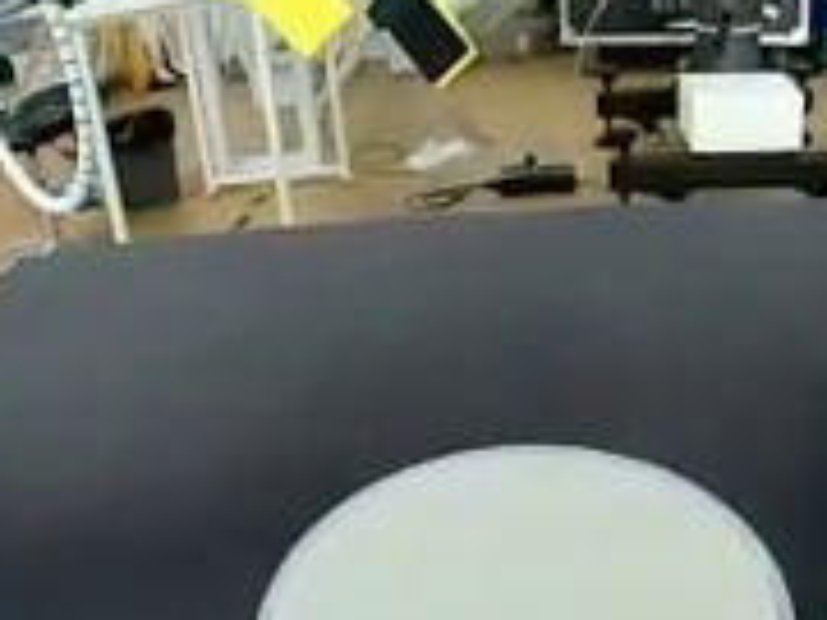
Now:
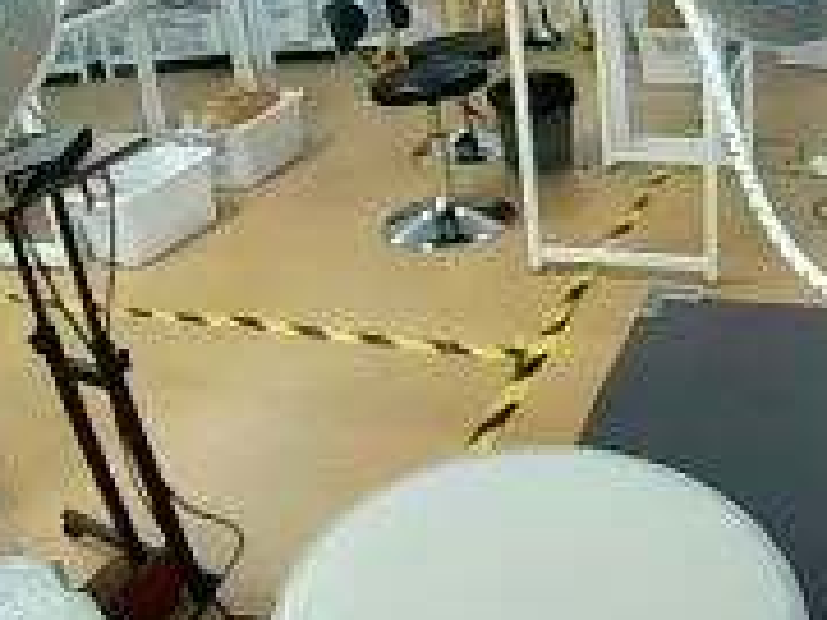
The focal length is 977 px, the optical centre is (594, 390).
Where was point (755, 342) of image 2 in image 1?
[68, 274]
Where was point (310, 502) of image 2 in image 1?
out of view
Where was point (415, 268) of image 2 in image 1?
hidden
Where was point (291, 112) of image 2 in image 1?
out of view
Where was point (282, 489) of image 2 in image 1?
out of view
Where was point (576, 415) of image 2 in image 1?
hidden
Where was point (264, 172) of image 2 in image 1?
out of view
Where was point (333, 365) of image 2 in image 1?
out of view
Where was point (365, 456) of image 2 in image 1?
out of view
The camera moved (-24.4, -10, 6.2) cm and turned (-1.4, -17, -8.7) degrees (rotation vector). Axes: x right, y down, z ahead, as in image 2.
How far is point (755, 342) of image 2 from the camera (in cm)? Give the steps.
In image 1: (68, 274)
Lens distortion: too large to triangulate
Depth ≈ 57.9 cm
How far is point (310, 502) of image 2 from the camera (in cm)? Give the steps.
In image 1: out of view, so can't triangulate
Depth ≈ 164.8 cm
